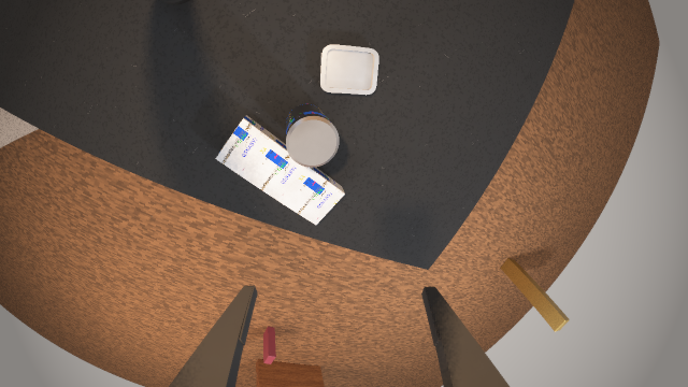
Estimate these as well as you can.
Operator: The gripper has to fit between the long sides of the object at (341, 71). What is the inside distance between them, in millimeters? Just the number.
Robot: 62
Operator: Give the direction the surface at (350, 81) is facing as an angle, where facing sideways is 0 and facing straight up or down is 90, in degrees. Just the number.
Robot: 90
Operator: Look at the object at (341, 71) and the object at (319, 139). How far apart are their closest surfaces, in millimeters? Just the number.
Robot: 28
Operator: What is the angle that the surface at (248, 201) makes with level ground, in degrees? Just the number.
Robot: 0
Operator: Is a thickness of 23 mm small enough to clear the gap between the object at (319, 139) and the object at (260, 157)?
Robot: No.
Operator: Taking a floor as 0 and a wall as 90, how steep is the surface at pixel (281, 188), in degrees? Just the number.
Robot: 0
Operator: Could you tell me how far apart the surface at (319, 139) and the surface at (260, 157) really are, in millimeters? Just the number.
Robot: 132
